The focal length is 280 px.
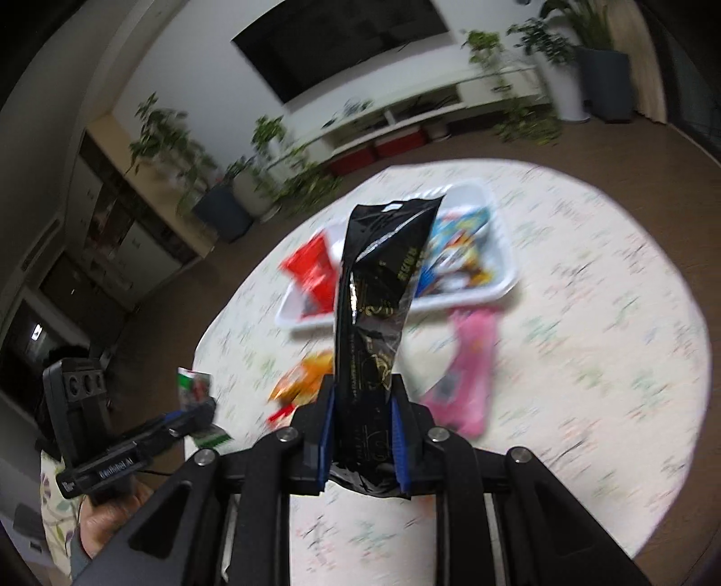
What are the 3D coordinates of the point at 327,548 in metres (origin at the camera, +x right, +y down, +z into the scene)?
(-0.028, 0.195, 0.166)

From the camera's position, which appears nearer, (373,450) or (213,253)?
(373,450)

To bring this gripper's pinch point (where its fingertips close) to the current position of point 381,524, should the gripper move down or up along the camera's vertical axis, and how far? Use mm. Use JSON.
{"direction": "down", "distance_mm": 123}

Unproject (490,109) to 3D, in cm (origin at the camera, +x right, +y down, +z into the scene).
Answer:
(94.1, -148.5, 144.8)

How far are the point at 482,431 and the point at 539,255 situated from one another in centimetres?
18.6

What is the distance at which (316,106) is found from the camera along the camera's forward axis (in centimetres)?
169.3

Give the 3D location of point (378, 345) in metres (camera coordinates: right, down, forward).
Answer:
(0.006, 0.011, 0.094)

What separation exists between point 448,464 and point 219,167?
2.792 metres

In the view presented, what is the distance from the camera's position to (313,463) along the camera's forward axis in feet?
0.216

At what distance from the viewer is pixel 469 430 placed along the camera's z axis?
16.5 cm

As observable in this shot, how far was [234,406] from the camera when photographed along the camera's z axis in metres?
0.323

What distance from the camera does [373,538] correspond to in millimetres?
160

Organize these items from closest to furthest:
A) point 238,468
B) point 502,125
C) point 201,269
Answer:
point 238,468 < point 502,125 < point 201,269

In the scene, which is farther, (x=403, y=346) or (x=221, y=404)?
(x=221, y=404)

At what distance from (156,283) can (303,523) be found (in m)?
4.321

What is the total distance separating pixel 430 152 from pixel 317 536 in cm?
193.8

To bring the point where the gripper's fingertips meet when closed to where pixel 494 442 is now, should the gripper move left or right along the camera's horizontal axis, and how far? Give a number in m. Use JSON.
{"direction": "right", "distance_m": 0.094}

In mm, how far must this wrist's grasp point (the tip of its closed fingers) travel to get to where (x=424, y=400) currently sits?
75

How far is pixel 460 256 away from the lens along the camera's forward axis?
242 mm

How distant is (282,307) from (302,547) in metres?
0.275

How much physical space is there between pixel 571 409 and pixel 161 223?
3.578m

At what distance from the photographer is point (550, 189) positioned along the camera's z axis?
10.87 inches

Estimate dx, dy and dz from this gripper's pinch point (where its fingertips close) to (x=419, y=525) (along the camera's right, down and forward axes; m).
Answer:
(0.041, 0.116, 0.024)

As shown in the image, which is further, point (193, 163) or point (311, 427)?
point (193, 163)

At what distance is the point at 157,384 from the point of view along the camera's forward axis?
1.724 m

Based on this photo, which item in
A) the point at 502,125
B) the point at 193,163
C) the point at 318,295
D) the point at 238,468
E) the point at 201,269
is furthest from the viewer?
the point at 201,269

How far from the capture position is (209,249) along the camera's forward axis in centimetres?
278.4
